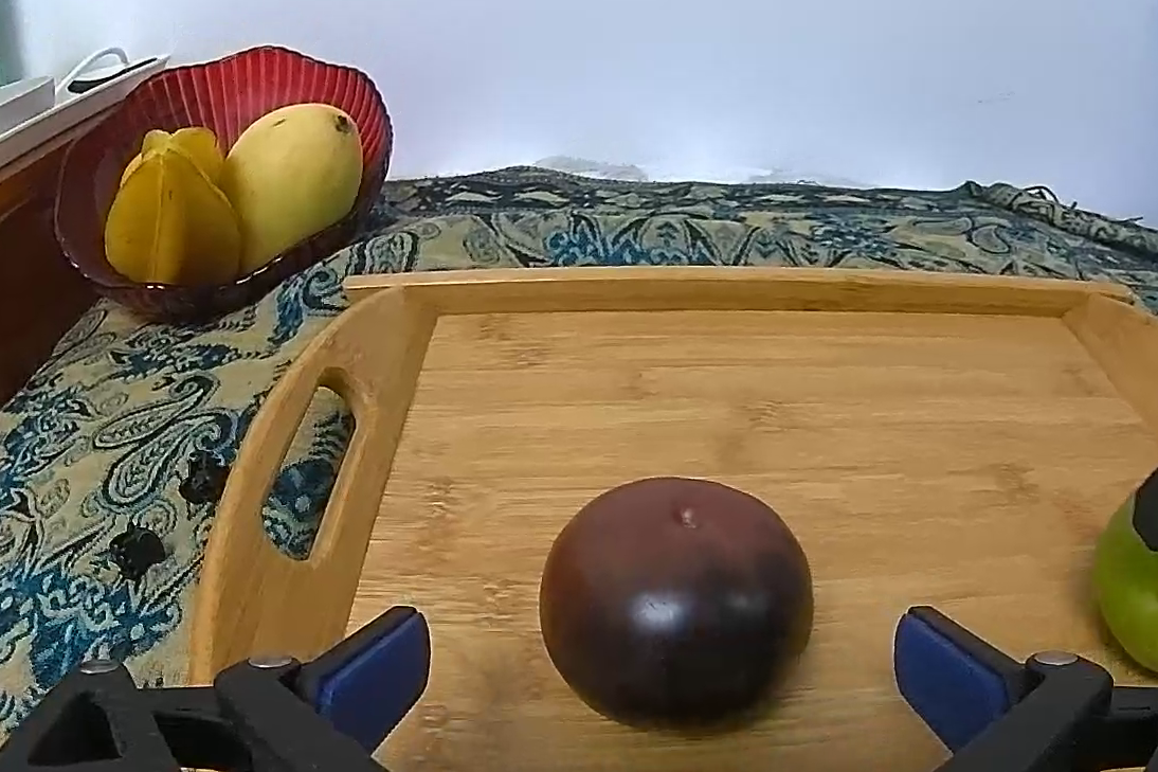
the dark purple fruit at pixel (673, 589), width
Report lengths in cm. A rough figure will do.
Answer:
6 cm
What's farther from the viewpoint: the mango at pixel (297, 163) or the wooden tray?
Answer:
The mango
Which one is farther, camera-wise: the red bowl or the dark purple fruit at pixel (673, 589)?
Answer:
The red bowl
